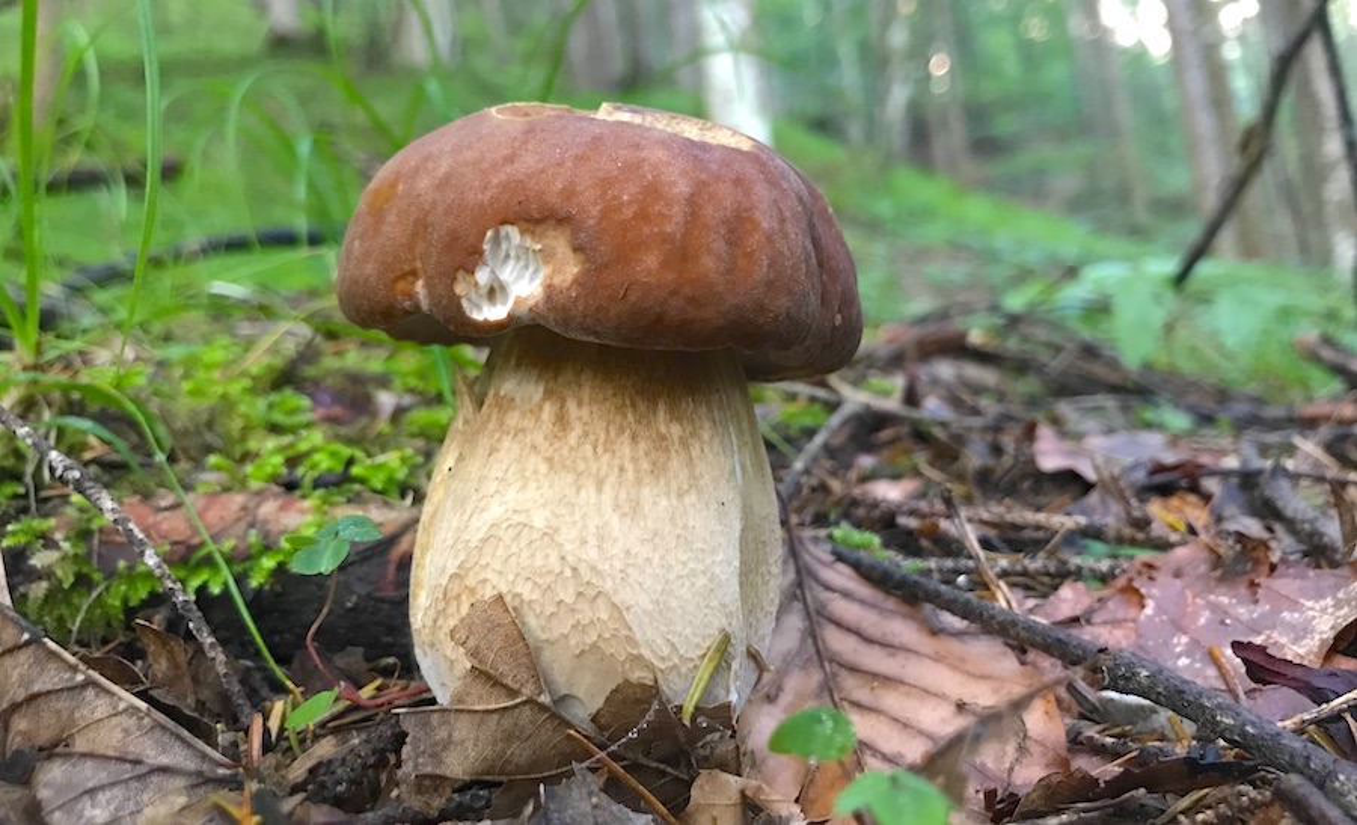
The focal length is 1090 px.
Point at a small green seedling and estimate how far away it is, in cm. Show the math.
Position in the image: (323, 564)
Edges: (302, 727), (335, 519)
Size in the image = √((335 - 302)² + (727 - 519)²) = 211 px
Physical size ≈ 4.6 cm
Depth = focal length × physical size / size in the image = 1090 × 4.6 / 211 = 23.8 cm
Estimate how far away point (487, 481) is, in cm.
23.8
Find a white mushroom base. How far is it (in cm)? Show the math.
Position in the image: (603, 521)
Edges: (434, 472), (778, 569)
Size in the image = √((778 - 434)² + (569 - 472)²) = 357 px
Physical size ≈ 7.7 cm
Depth = focal length × physical size / size in the image = 1090 × 7.7 / 357 = 23.5 cm
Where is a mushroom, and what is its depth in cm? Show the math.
Position in the image: (605, 379)
Edges: (587, 112), (618, 682)
Size in the image = √((618 - 587)² + (682 - 112)²) = 571 px
Physical size ≈ 11.9 cm
Depth = focal length × physical size / size in the image = 1090 × 11.9 / 571 = 22.7 cm
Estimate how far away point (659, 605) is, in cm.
22.8
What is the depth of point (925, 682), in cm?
24.3
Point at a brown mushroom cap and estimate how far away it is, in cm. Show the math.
Position in the image: (605, 239)
Edges: (356, 216), (854, 270)
Size in the image = √((854 - 356)² + (270 - 216)²) = 501 px
Physical size ≈ 9.8 cm
Depth = focal length × physical size / size in the image = 1090 × 9.8 / 501 = 21.3 cm
